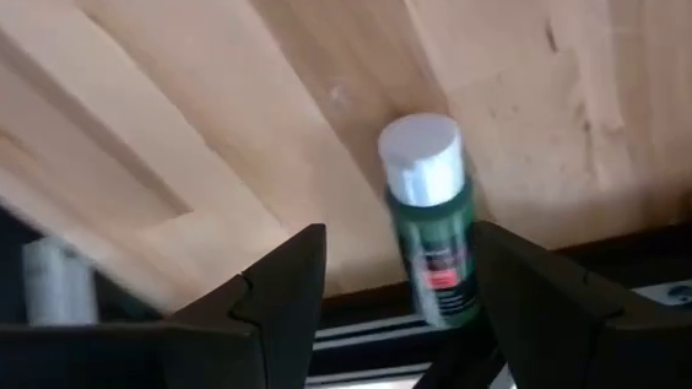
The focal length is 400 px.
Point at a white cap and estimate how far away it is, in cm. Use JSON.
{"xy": [419, 144], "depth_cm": 13.5}
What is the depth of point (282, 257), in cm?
8.2
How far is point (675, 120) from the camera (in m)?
0.148
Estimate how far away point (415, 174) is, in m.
0.133
